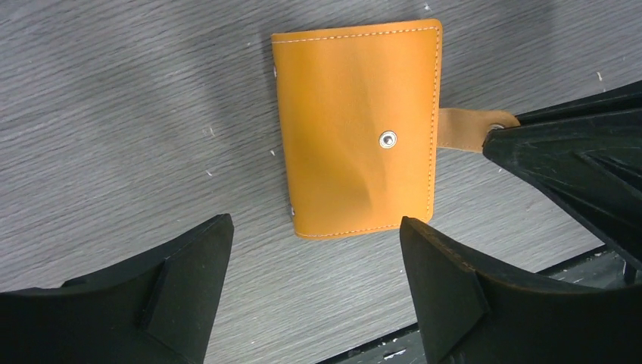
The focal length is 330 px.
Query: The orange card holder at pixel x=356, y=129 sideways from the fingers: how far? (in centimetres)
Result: 2.0 cm to the right, approximately.
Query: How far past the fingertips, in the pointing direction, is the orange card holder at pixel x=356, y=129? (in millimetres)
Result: 37 mm forward.
